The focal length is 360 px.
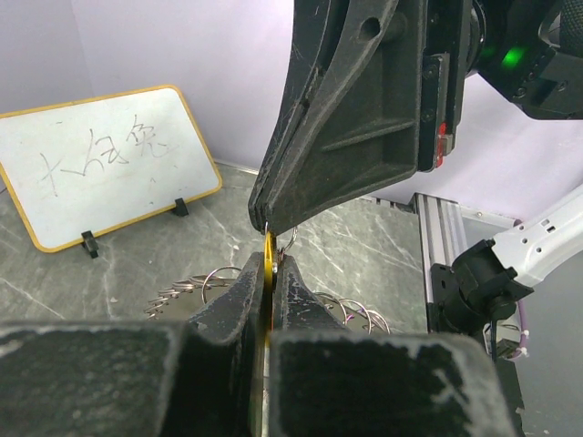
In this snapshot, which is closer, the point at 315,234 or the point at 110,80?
the point at 315,234

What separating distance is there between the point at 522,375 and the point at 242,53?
2.210 feet

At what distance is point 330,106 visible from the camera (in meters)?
0.129

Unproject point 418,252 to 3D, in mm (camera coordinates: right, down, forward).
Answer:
(231, 58, 644)

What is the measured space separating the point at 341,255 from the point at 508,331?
11.16 inches

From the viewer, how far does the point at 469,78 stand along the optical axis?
1.917 feet

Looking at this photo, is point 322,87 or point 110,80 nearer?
point 322,87

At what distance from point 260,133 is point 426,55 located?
1.989 feet

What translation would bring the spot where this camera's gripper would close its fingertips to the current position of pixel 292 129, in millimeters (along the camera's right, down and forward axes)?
(0, -53, -15)

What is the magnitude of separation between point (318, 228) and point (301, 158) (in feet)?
1.721

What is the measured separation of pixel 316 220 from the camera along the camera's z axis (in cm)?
66.2

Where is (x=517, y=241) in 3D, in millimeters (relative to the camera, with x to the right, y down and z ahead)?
(277, 26, 431)

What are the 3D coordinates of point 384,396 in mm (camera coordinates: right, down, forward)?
(8, 15, 31)

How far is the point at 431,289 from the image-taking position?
0.587 m

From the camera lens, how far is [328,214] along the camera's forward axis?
0.679m

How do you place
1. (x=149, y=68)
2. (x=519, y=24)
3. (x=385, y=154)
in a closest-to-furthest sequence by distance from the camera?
(x=385, y=154)
(x=519, y=24)
(x=149, y=68)

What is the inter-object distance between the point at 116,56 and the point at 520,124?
2.474 feet

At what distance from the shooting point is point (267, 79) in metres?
0.649

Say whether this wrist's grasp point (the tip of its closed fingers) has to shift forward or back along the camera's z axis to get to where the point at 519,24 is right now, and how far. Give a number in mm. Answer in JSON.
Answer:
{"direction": "forward", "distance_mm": 56}

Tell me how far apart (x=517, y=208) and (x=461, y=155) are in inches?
7.42

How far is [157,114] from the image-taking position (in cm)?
61.6

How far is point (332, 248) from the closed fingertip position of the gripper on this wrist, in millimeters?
476

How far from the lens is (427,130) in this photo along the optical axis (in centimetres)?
15.7

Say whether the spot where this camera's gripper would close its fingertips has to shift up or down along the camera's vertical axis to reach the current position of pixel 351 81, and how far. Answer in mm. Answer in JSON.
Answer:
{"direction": "up", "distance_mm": 69}

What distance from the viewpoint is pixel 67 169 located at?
0.531 meters

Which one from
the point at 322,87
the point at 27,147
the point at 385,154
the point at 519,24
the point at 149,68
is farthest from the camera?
the point at 149,68

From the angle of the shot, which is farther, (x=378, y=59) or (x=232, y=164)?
(x=232, y=164)
